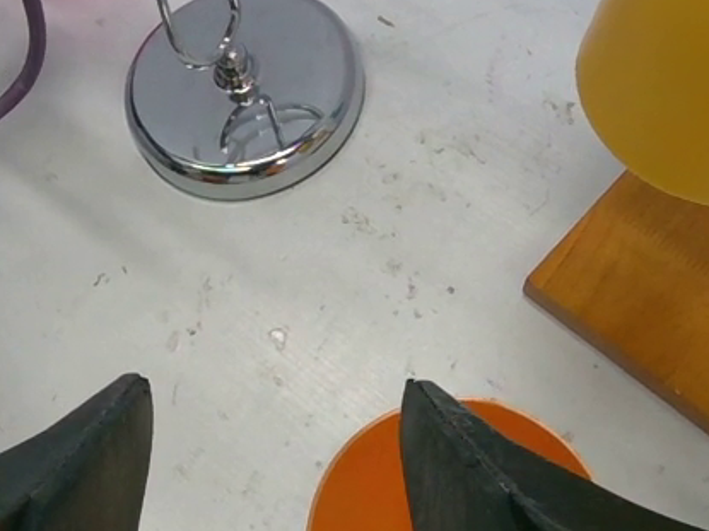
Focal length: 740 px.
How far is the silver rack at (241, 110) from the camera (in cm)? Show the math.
Physical size ≈ 12.3 cm
Opposite edges: (139, 51), (333, 12)
Size in the image = √((333 - 139)² + (51 - 12)²) = 198 px
Distance from the camera = focal length × physical size / size in the image = 740 × 12.3 / 198 = 46.0 cm
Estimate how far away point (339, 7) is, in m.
0.48
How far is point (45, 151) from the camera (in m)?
0.47
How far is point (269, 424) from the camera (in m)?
0.39
